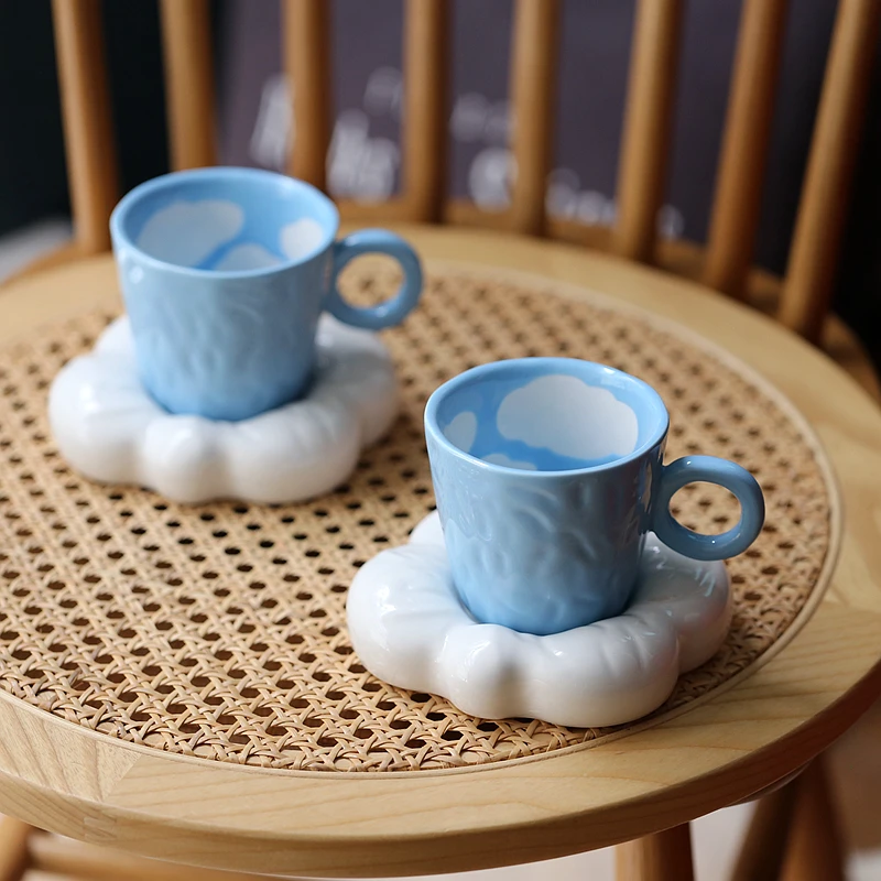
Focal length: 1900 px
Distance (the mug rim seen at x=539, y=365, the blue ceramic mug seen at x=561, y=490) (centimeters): 7.3
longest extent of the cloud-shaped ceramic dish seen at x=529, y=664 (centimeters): 13.1
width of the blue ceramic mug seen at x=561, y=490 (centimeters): 11.8
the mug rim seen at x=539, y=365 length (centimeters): 8.6
